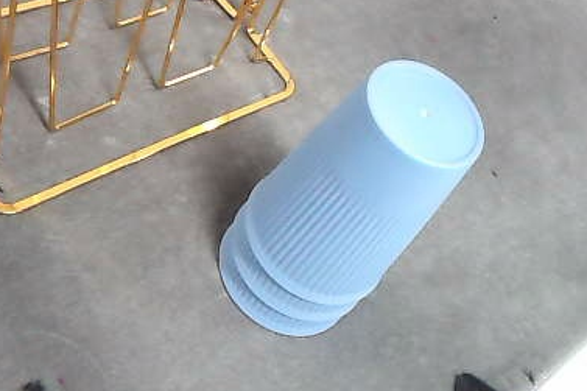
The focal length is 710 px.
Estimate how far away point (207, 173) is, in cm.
43.2
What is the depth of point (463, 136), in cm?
29.9
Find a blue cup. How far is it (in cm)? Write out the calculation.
Position in the image: (324, 225)
Edge pixels: (299, 146), (402, 250)
Apparent size = sqrt((402 - 299)**2 + (250 - 146)**2) = 146 px
Real size ~ 6.9 cm
Distance from the camera = focal length * real size / apparent size = 710 * 6.9 / 146 = 33.6 cm
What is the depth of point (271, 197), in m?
0.35
